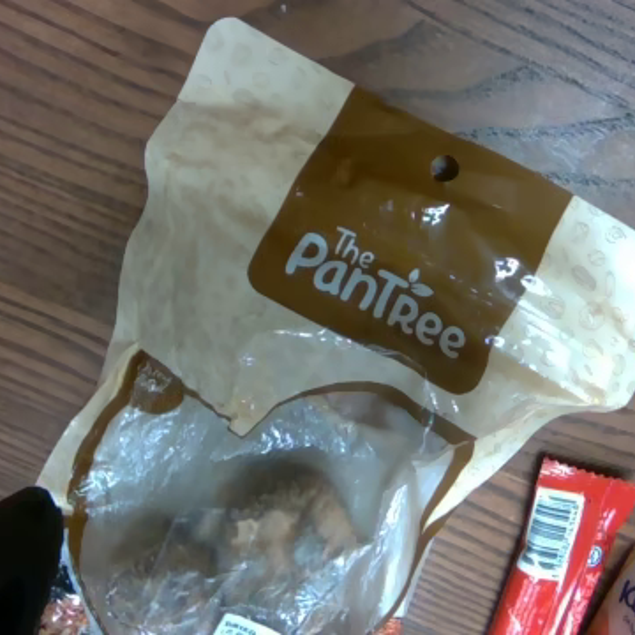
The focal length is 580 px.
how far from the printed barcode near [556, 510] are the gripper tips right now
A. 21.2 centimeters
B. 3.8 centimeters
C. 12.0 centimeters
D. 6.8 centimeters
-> C
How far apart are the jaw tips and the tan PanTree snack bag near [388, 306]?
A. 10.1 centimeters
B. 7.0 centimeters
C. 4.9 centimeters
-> B
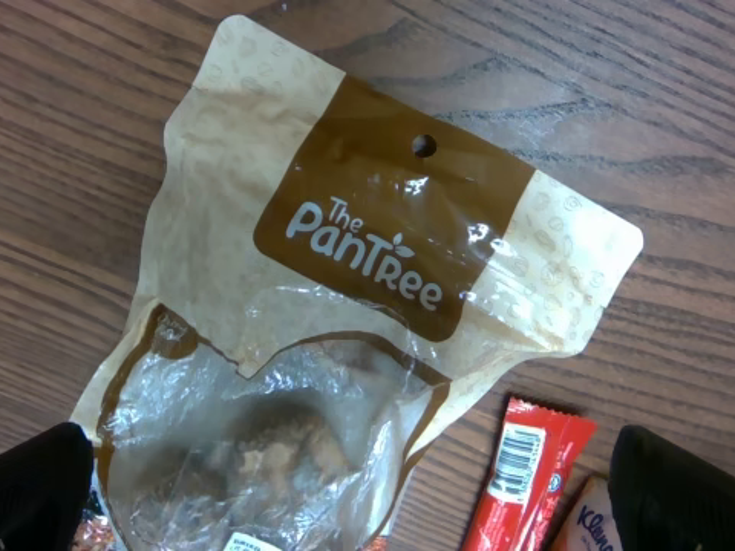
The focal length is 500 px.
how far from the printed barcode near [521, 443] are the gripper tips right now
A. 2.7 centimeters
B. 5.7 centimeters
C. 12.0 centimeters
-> C
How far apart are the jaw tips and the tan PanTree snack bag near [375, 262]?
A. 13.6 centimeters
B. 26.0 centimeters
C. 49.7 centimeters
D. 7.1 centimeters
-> D
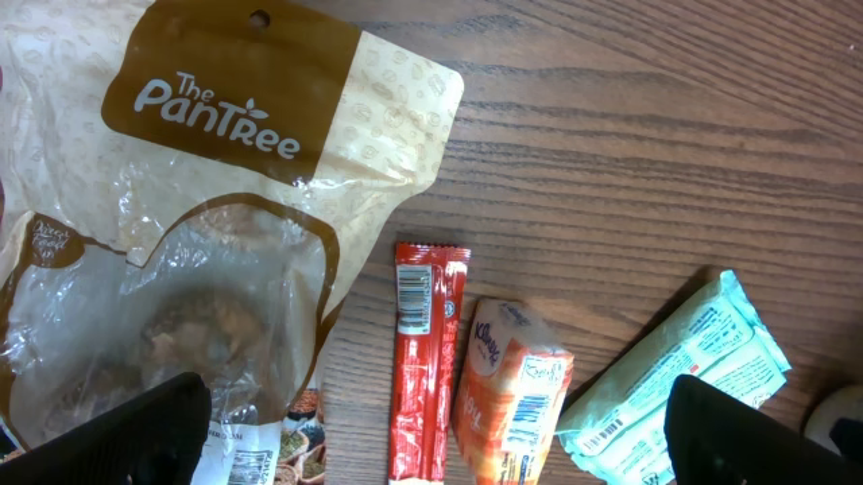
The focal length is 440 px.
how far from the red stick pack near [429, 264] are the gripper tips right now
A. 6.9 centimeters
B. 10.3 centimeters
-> B
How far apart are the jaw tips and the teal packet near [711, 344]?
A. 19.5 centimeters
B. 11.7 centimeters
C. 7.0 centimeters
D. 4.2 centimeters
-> A
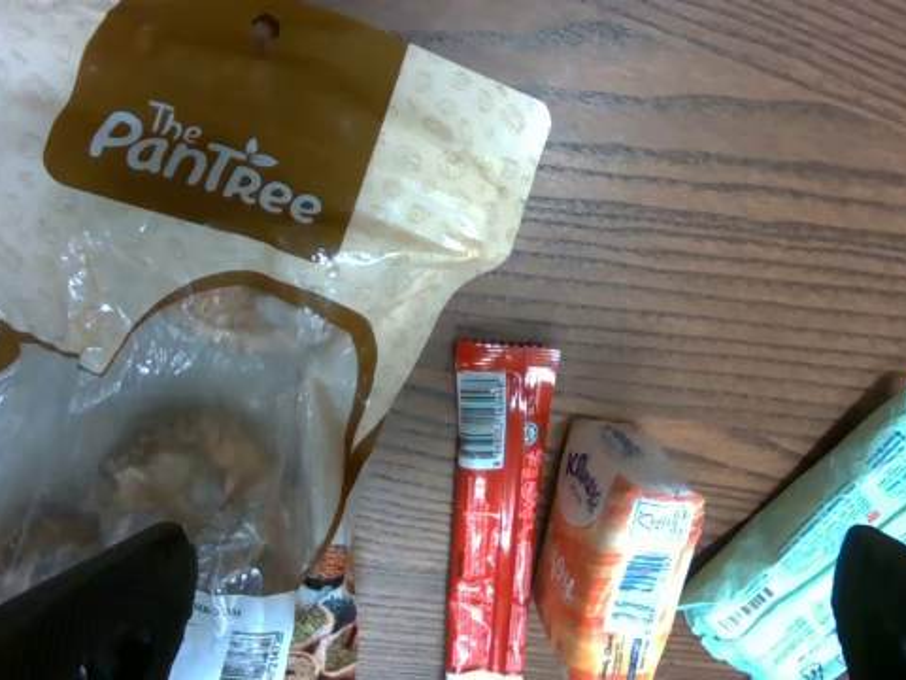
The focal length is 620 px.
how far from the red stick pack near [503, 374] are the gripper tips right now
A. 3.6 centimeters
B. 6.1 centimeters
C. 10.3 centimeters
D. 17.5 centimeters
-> C
